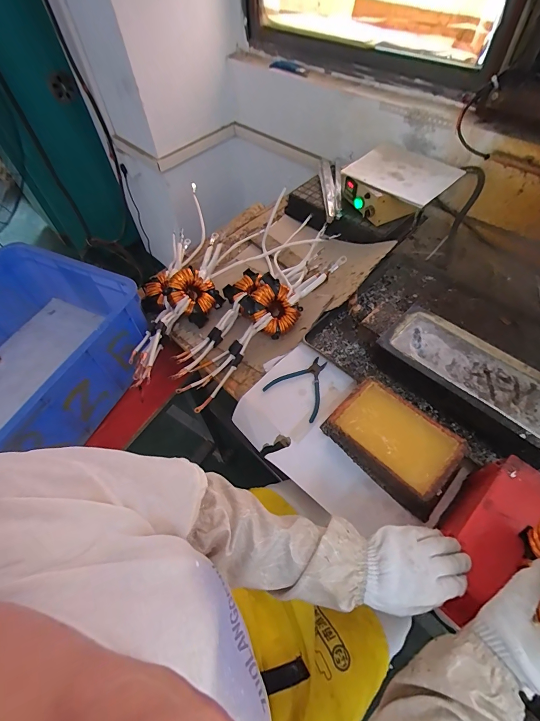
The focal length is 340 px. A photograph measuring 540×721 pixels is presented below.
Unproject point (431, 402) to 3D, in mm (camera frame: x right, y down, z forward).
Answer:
(315, 83, 670)

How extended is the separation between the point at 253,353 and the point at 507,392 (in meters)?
0.511

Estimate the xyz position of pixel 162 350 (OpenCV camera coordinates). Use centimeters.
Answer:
(-26.4, -2.4, 82.4)

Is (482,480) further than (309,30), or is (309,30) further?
(309,30)

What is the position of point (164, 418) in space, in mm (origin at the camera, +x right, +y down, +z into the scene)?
(-387, 212, 1231)

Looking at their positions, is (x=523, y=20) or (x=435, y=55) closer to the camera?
(x=523, y=20)

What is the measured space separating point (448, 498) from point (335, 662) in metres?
0.308

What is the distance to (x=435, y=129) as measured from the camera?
90.1cm

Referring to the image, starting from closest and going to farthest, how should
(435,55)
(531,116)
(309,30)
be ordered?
(531,116), (435,55), (309,30)

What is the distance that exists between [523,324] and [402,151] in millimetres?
580

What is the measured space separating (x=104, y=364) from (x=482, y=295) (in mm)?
893

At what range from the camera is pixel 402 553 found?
1.262 ft

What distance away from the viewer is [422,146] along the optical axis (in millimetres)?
965

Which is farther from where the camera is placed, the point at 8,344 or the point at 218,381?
the point at 8,344

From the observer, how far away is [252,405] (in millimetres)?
710

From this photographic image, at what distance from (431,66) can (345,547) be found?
1184 millimetres

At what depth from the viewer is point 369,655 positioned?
1.724 ft

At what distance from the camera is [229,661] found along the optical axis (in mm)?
268

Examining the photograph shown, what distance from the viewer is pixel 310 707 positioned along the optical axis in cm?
45.2

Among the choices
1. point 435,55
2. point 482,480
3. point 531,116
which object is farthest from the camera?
point 435,55

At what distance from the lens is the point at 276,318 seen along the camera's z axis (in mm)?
797

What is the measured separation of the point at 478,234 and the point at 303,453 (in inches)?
31.79

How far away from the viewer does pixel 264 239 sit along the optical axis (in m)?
0.992
